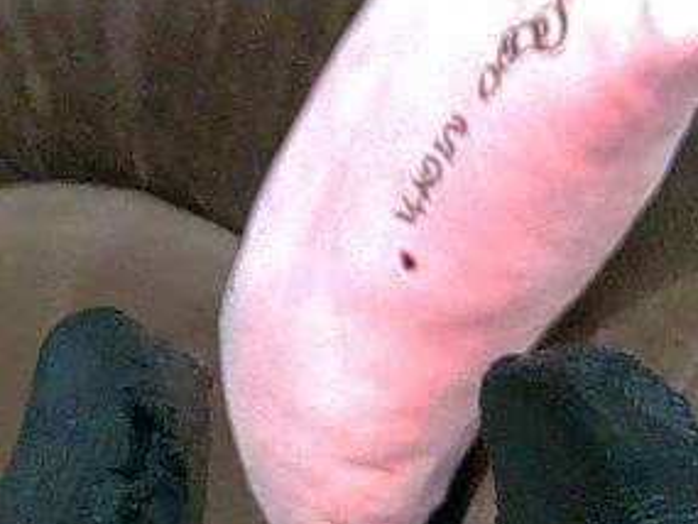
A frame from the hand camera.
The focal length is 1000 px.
How far are the pink rectangular pillow at (469,216) and the surface at (25,309) from each other in cm? About 39.2 cm, straight-line.
Tell me: the surface at (341,412) or the surface at (33,35), which is nearer the camera? The surface at (341,412) is in front.
closest to cam between the surface at (25,309) and the pink rectangular pillow at (469,216)? Closer: the pink rectangular pillow at (469,216)
How far away does the surface at (383,8) sit from the point where this was shot in cm? 54.2 cm, roughly.
Could you figure out which of the surface at (686,96) and the surface at (373,236) is farther away? The surface at (373,236), by depth.
Please give distance of the surface at (341,412) from the surface at (33,35). Use cm. It comes to 45.5 cm.
Could you work out the distance between the surface at (373,236) and the surface at (383,8) in cm? They're about 13.7 cm apart.
How far away from the viewer does the surface at (55,84) sit in cm? It's roughly 81.2 cm from the lens.
